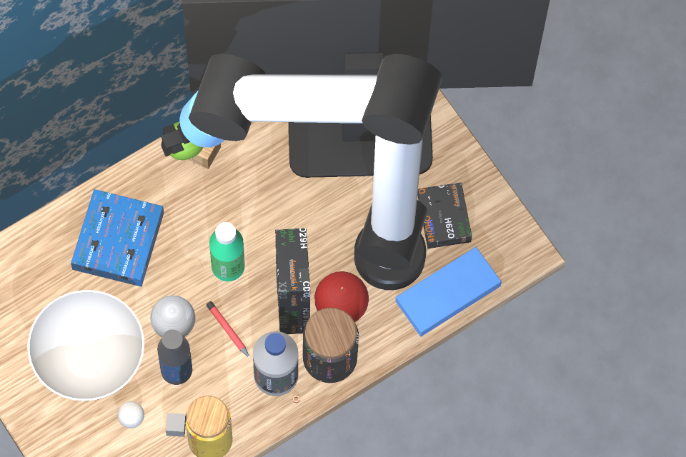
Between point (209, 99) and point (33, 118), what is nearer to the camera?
point (209, 99)

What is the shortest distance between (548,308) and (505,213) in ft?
3.023

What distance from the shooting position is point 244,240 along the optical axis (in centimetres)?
396.1

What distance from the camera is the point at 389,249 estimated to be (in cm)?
379.3

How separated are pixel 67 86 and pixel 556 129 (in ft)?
3.548

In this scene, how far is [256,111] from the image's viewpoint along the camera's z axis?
347.7cm

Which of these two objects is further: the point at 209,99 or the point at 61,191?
the point at 61,191

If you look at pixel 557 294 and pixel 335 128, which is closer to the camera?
pixel 335 128

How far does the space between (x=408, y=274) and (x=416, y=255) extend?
32 millimetres

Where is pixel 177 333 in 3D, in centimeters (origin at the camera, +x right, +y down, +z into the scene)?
(-23.8, 15.1, 375.5)

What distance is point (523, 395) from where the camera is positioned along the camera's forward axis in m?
4.817

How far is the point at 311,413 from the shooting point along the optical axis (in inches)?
152.22

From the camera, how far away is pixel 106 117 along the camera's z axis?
457.3 cm

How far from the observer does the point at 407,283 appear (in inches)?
154.55

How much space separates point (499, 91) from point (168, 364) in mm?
1437

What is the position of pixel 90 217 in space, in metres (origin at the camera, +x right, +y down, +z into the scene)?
(-0.380, -0.017, 3.936)

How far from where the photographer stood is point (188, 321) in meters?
3.858
